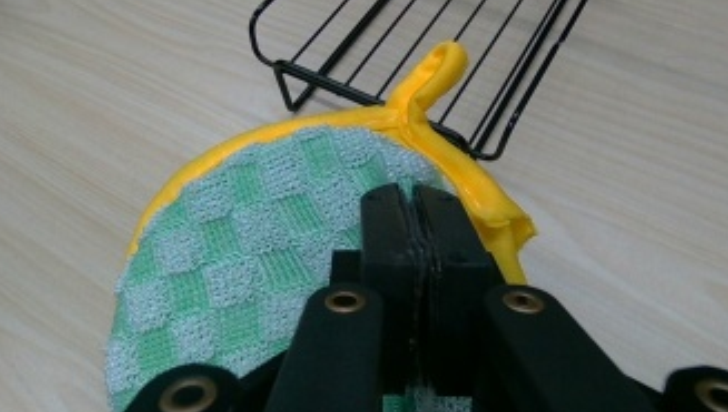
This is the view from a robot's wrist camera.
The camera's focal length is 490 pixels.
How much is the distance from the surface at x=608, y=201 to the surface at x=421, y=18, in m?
0.166 m
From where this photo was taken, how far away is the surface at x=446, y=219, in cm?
8.8 cm
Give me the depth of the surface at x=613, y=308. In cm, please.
22.2 cm
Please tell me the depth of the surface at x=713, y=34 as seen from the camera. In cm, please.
29.8 cm
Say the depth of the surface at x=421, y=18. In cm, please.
31.9 cm
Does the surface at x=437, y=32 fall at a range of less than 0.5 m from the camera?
Yep
